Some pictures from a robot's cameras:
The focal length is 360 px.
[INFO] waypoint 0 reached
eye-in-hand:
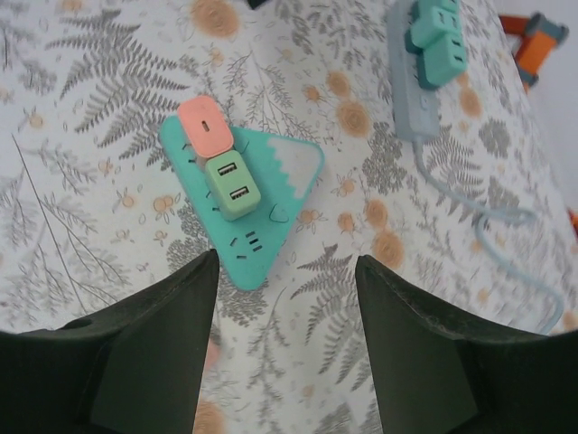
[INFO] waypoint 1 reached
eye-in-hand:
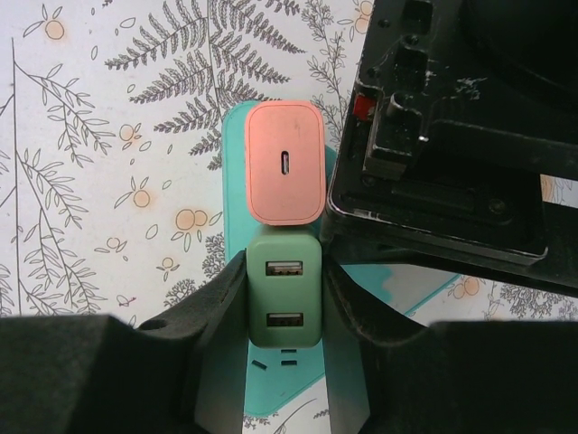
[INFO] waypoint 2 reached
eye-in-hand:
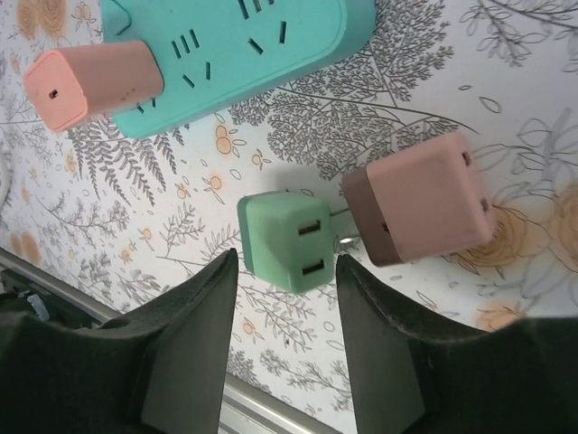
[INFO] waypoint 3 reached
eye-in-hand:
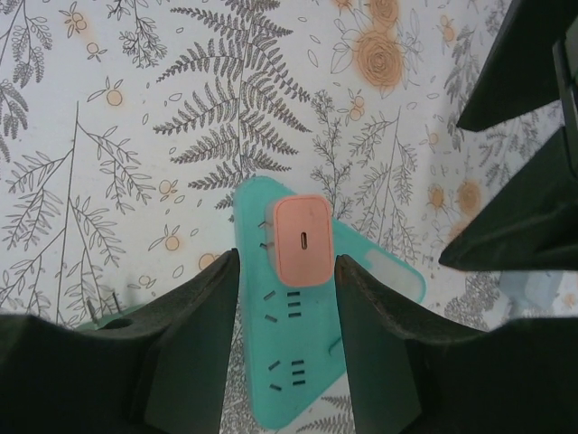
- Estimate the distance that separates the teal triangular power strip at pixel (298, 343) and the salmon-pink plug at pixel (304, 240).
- 7.9 centimeters.
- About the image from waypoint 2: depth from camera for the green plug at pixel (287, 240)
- 15.1 centimeters.
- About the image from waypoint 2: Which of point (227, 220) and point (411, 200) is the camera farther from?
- Point (227, 220).
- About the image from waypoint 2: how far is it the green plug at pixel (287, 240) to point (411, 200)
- 5.3 centimeters.
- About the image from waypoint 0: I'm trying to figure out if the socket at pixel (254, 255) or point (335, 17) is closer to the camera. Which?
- The socket at pixel (254, 255).
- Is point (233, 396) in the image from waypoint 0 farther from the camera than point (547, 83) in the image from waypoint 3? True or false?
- True.
